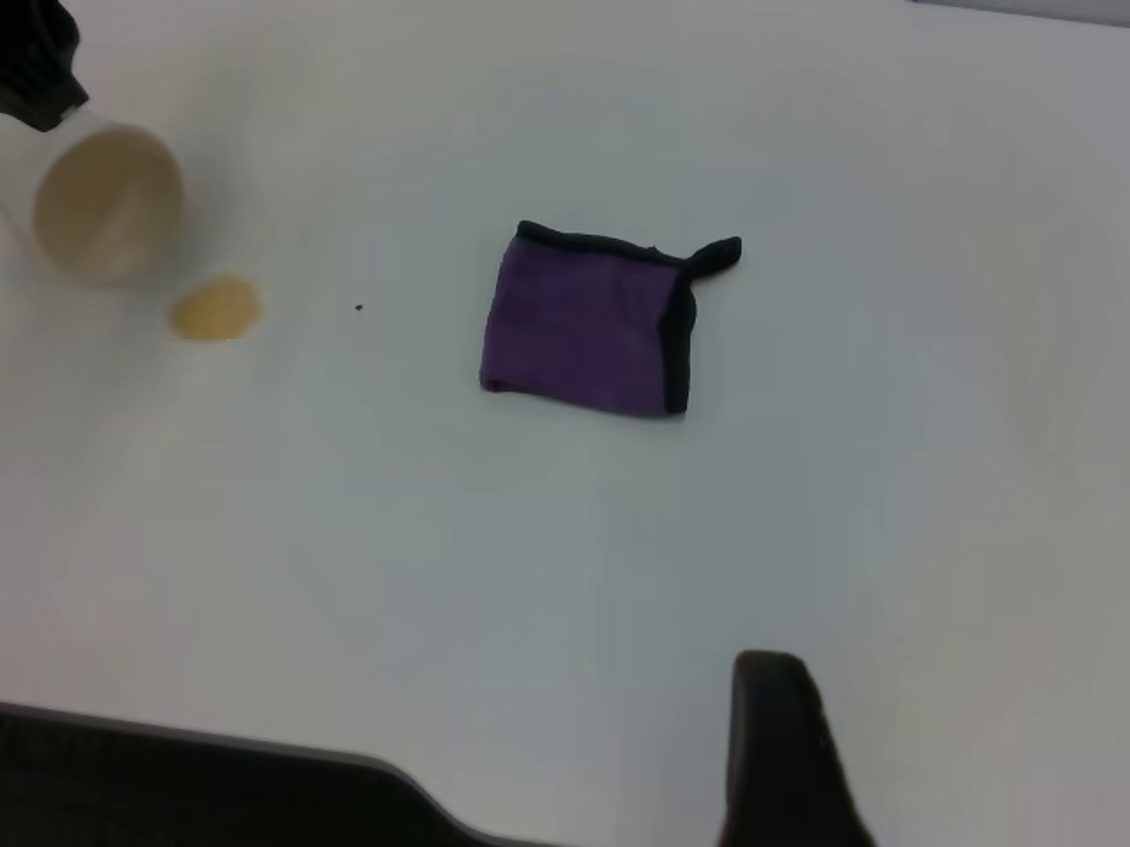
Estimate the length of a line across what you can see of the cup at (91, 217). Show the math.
Real span ≈ 9.1 cm
Opposite edges: (91, 113), (91, 283)
Span in pixels = 283 - 113 = 170 px
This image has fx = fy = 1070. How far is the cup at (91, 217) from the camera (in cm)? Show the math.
Depth = focal length · real span / span in pixels = 1070 · 9.1 / 170 = 57.3 cm
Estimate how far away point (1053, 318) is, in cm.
60.5
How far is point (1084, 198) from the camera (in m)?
0.66
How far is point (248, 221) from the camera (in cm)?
63.1
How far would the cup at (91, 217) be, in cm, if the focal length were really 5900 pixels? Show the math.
Depth = focal length · real span / span in pixels = 5900 · 9.1 / 170 = 315.8 cm
